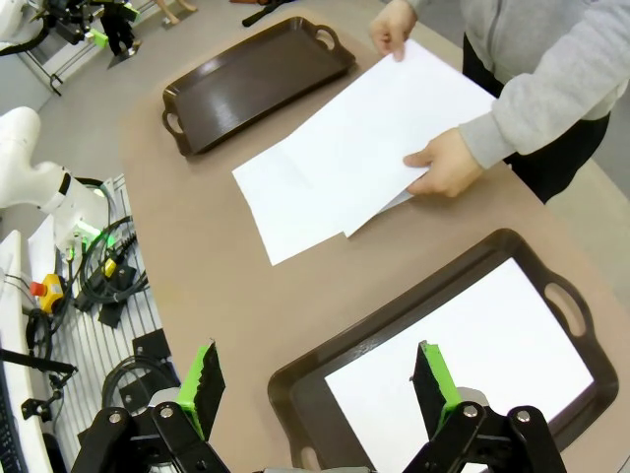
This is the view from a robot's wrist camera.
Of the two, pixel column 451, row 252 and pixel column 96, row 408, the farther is pixel column 96, row 408.
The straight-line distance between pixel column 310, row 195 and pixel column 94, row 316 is 59.6 centimetres.
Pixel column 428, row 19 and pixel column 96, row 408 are 248.4 centimetres apart.
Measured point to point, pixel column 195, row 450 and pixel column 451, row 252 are 44.5 centimetres apart.
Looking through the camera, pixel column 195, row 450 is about 7.5 centimetres away.
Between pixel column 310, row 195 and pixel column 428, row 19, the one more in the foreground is pixel column 310, row 195.
